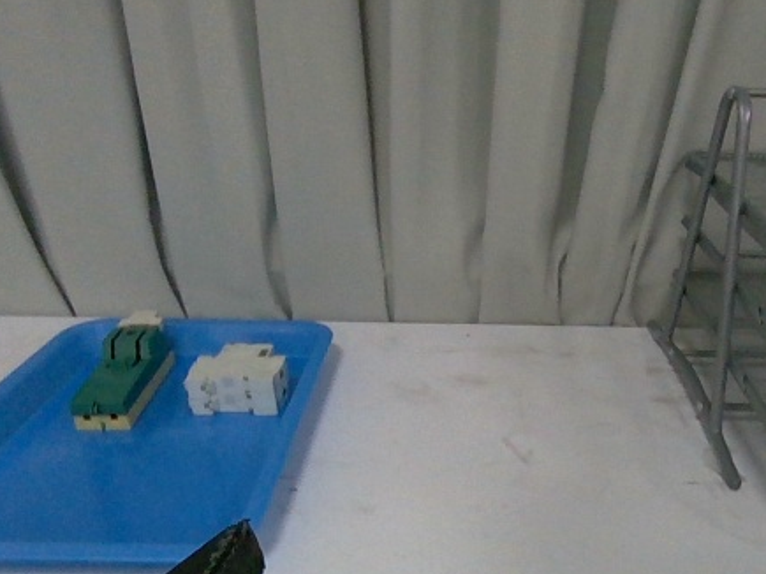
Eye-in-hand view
Prompt: Placing a thin print of this photo face down on a lightbox and looking down through the paper, which side would the rack seen at 728,286 appear on: left or right?
Response: left

Prompt: Does dragging the green-and-cream switch rightward take it away from the middle of the image?
Response: no

Prompt: Does moving the green-and-cream switch to the image centre require increasing its x-coordinate?
Response: yes

Prompt: Nudging the blue tray seen at 13,479 so it sits nearer the image's vertical centre line means moving it which way, left or right?
Response: right

Prompt: With 12 o'clock as straight ahead, which is closer to the direction of the white block seen at 238,382 for a viewer in front of the camera looking back at it: 9 o'clock or 3 o'clock?
Response: 3 o'clock

Prompt: Suppose the blue tray seen at 13,479 moved straight down the image without any sideways drift. Would it end up in the right half of the frame?
Response: no

